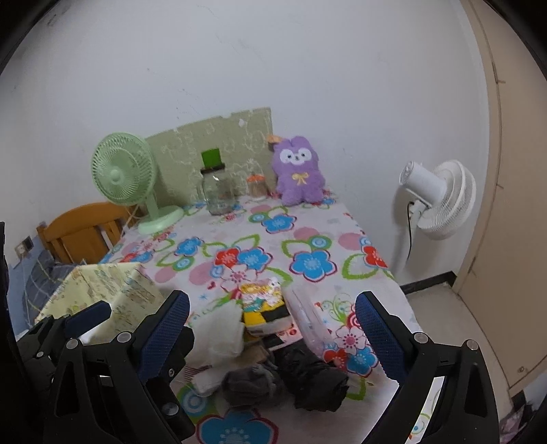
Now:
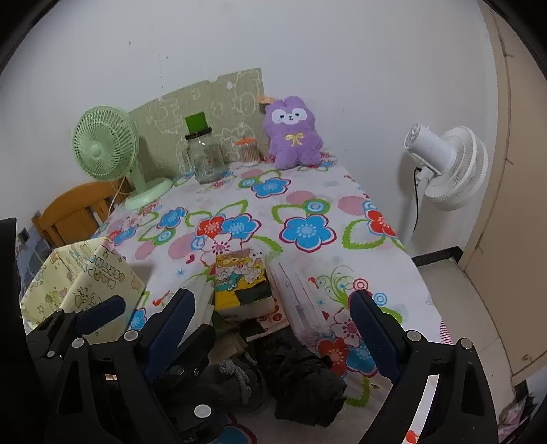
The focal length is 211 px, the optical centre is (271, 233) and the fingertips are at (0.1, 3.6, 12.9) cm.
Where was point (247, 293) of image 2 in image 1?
[271, 314]
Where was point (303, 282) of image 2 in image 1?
[311, 305]
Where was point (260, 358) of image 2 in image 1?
[280, 364]
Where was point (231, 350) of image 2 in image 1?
[257, 358]
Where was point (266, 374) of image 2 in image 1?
[285, 376]
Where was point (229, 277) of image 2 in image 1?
[254, 301]
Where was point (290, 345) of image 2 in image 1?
[303, 353]
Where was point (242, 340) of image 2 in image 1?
[264, 350]
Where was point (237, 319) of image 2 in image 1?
[262, 334]
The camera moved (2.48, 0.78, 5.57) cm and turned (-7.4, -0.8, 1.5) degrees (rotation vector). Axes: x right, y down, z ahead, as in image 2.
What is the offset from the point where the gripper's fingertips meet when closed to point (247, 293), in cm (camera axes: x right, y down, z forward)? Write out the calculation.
Same point in image 1: (271, 314)
Lens distortion: small
With the camera's turn undone = (271, 314) rotated by (7.4, 0.8, -1.5) degrees = (276, 284)
Parallax in x = 276 - 247 = 29 px
Pixels from centre = 276 - 271 = 5 px
Depth = (focal length · move right - pixels from centre · move ahead) / parallax = (211 · 2.48 - 5 · 5.57) / 29 = (523.28 - 27.85) / 29 = 495.43 / 29 = 17.1 cm
Right of the camera = (x - centre x) · depth / focal length = (247 - 271) · 17.1 / 211 = -1.9 cm
Down from the camera = (y - centre y) · depth / focal length = (293 - 233) · 17.1 / 211 = 4.9 cm
Offset = (right, down, depth) - fingertips = (-1.9, 4.9, 17.1) - (0.1, 3.6, 12.9) = (-2.0, 1.3, 4.2) cm
Would closing now pinch that exact spot? no
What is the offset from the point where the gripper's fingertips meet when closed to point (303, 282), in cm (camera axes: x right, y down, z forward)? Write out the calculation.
Same point in image 1: (311, 305)
Lens distortion: too large to triangulate
Estimated depth ≈ 20.6 cm
Right of the camera = (x - centre x) · depth / focal length = (303 - 271) · 20.6 / 211 = 3.1 cm
Down from the camera = (y - centre y) · depth / focal length = (282 - 233) · 20.6 / 211 = 4.8 cm
Offset = (right, down, depth) - fingertips = (3.1, 4.8, 20.6) - (0.1, 3.6, 12.9) = (3.0, 1.2, 7.7) cm
Would closing now pinch that exact spot? no
